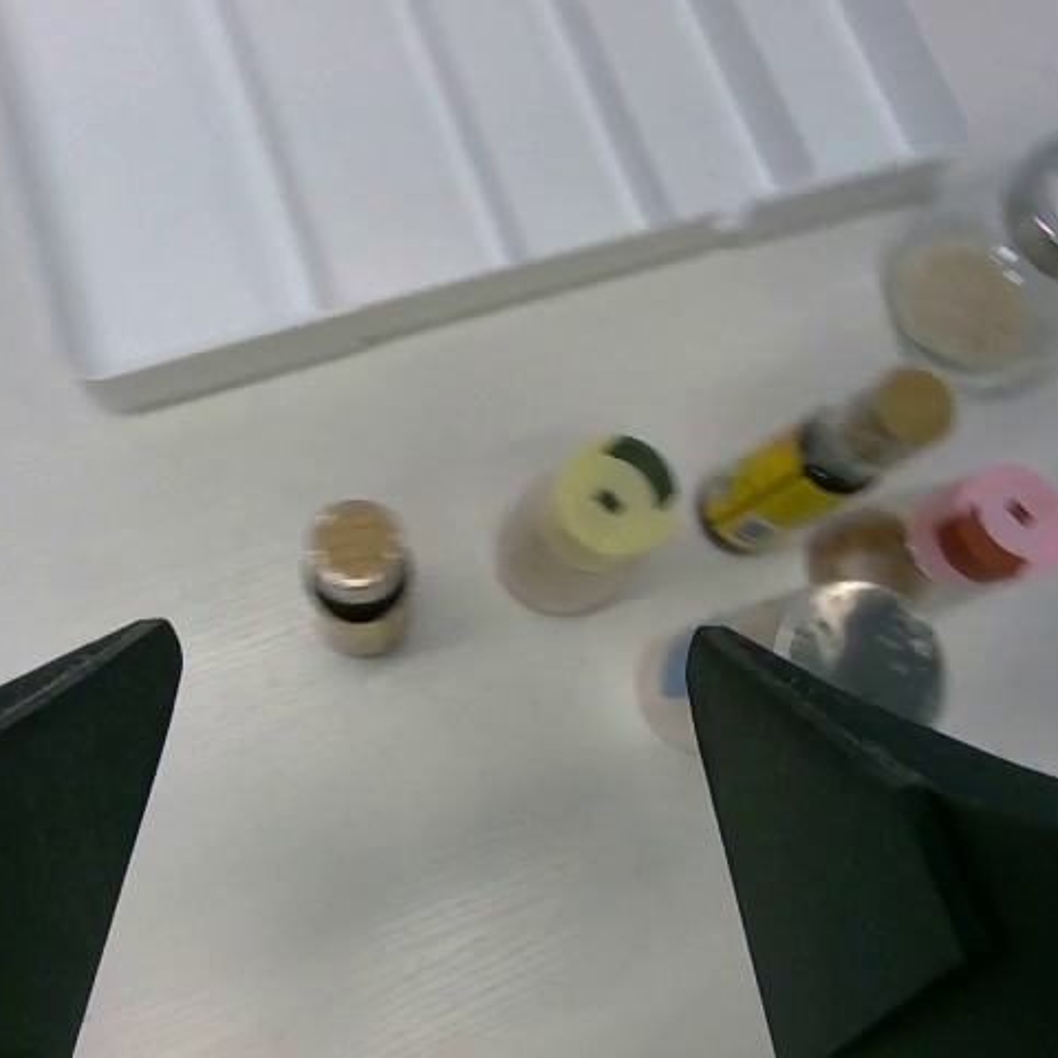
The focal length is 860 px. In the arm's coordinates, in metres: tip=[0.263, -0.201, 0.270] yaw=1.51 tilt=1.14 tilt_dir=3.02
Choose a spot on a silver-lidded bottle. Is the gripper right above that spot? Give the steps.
Silver-lidded bottle: at (358, 571)
Spot straight below the gripper: (380, 720)
Offset right in the picture ≈ -0.013 m
Offset up in the picture ≈ 0.034 m
Picture right, in the arm's axes = (cos(yaw), sin(yaw)) = (cos(1.51), sin(1.51)) = (0.061, 0.998)
Picture up, in the arm's axes = (-sin(yaw), cos(yaw)) = (-0.998, 0.061)
Move = offset right × picture right + offset up × picture up = -0.013 × (0.061, 0.998) + 0.034 × (-0.998, 0.061) = (-0.035, -0.011) m
New position = tip + move = (0.263, -0.201) + (-0.035, -0.011) = (0.228, -0.212) m
Length of the move = √((-0.035)² + (-0.011)²) = 0.037 m
Lined up (within 0.02 m)? 0.037 ≥ 0.02, so no
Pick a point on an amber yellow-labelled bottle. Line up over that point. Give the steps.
Amber yellow-labelled bottle: at (794, 479)
Spot straight below the gripper: (380, 720)
Offset right in the picture ≈ 0.157 m
Offset up in the picture ≈ 0.089 m
Picture right, in the arm's axes = (cos(yaw), sin(yaw)) = (cos(1.51), sin(1.51)) = (0.061, 0.998)
Picture up, in the arm's axes = (-sin(yaw), cos(yaw)) = (-0.998, 0.061)
Move = offset right × picture right + offset up × picture up = 0.157 × (0.061, 0.998) + 0.089 × (-0.998, 0.061) = (-0.079, 0.162) m
New position = tip + move = (0.263, -0.201) + (-0.079, 0.162) = (0.184, -0.039) m
Length of the move = √((-0.079)² + 0.162²) = 0.180 m
Already lined up (within 0.02 m)? 0.180 ≥ 0.02, so no
